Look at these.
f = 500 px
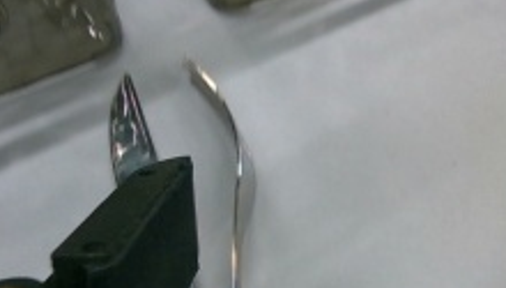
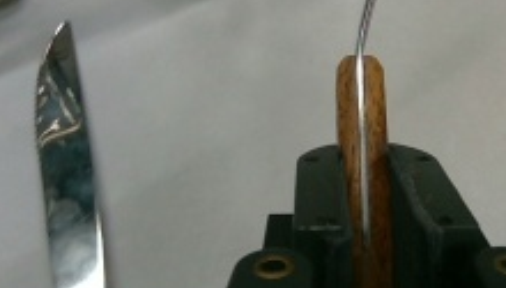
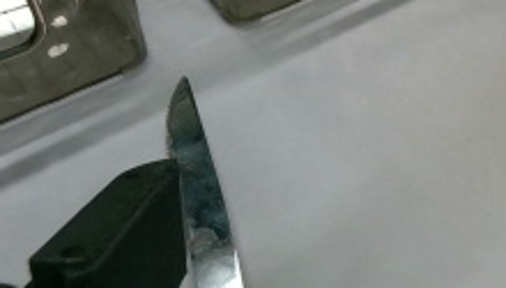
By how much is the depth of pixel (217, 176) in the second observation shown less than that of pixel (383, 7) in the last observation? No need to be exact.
7 centimeters
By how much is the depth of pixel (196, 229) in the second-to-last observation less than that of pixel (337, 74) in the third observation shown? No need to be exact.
5 centimeters
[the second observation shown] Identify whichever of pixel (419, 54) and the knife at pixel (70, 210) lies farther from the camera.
pixel (419, 54)
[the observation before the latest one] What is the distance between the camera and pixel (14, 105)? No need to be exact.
about 17 centimeters
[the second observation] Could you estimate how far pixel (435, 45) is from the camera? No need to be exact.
about 20 centimeters
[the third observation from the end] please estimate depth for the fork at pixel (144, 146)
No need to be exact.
about 18 centimeters
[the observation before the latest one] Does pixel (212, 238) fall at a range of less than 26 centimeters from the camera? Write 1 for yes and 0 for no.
1
